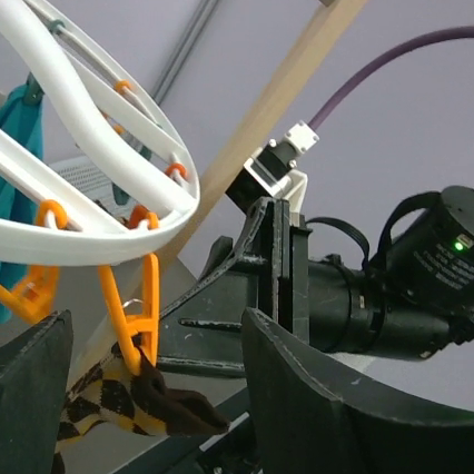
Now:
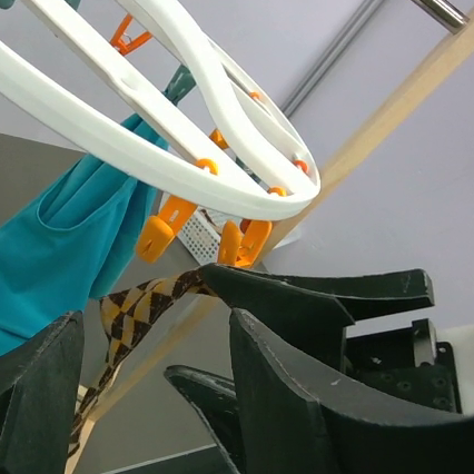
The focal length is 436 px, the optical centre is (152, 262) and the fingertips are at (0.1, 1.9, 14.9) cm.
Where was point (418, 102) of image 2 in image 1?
[304, 81]
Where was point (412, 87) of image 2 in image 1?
[296, 65]
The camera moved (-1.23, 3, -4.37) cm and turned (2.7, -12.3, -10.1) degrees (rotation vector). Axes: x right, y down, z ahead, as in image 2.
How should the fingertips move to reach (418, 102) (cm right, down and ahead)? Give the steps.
In image 1: (304, 81)
Lens distortion: small, but there's too little parallax to triangulate reliably
Depth: about 28.8 cm
Right of the camera: about 17.8 cm
Down from the camera: about -10.7 cm
From the fingertips = (right, down, depth) - fingertips = (17.8, -10.7, 28.8) - (0.1, 1.9, 14.9) = (17.7, -12.6, 13.9) cm
Between the fingers? no
